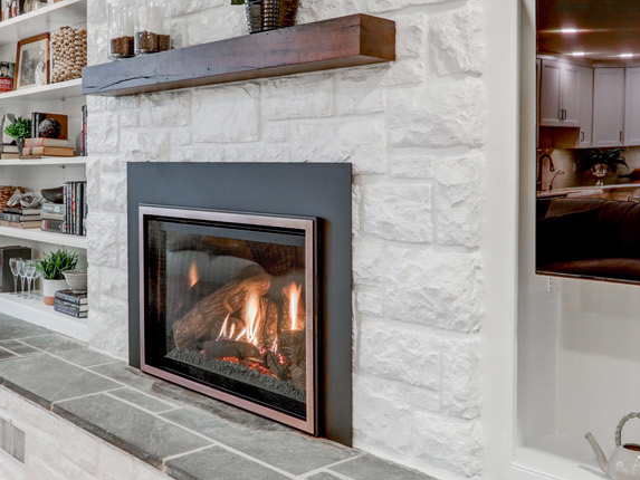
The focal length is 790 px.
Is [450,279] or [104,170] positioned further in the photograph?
[104,170]

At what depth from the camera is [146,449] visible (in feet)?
6.91

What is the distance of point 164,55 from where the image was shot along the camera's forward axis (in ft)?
7.91

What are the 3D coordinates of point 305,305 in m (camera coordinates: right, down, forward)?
(-0.05, 0.18, 2.25)

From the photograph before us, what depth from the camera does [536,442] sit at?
80.4 inches

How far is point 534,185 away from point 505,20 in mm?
390

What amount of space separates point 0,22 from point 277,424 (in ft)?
8.90

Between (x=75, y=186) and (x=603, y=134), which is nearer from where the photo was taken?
(x=603, y=134)

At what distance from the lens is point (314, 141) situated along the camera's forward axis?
221cm

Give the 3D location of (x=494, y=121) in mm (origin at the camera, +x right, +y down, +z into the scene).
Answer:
(399, -283, 1865)

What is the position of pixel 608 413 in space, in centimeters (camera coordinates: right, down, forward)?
(68, 41, 202)

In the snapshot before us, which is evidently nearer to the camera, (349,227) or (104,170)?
(349,227)

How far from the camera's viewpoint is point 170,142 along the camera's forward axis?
107 inches

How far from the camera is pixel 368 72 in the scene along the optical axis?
205 cm

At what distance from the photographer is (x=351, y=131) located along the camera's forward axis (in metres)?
2.10

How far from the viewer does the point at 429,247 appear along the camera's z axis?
1950mm

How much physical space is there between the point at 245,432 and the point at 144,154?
1107 millimetres

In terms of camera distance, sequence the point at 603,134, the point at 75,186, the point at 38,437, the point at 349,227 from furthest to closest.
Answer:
1. the point at 75,186
2. the point at 38,437
3. the point at 349,227
4. the point at 603,134

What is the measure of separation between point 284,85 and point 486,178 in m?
0.70

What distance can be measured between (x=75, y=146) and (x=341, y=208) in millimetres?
2210

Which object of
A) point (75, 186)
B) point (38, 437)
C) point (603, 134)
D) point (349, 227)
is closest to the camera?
point (603, 134)

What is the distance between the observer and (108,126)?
2969 millimetres

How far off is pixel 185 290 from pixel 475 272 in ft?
3.74
